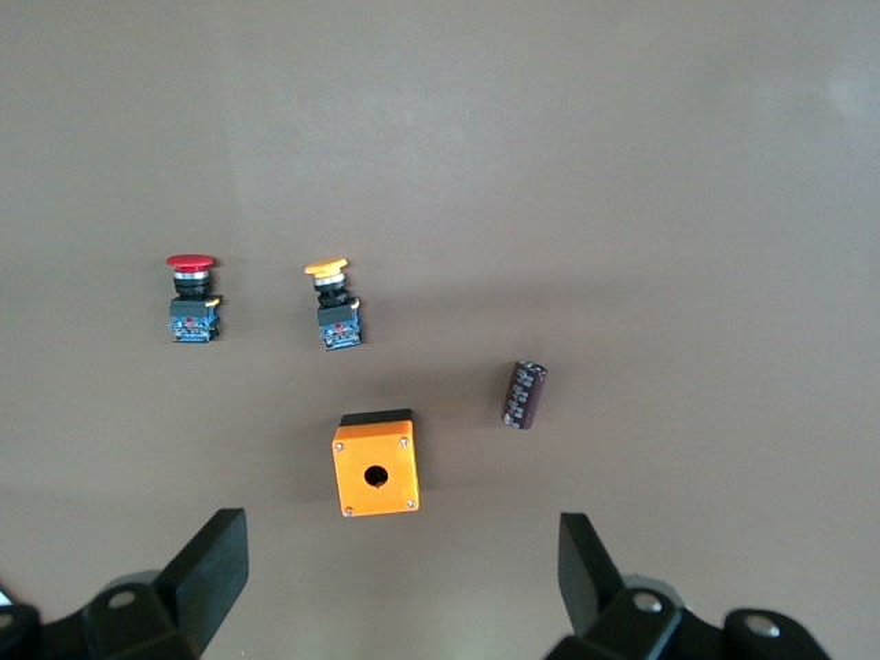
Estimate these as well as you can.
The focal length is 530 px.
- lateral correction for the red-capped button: Left.
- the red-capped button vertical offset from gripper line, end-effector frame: Up: 8.6 centimetres.
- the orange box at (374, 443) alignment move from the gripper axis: Left: 4.8 centimetres; down: 7.7 centimetres.
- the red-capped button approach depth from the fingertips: 32.1 centimetres.
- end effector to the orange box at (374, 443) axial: 31.1 centimetres.
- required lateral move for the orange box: Left.
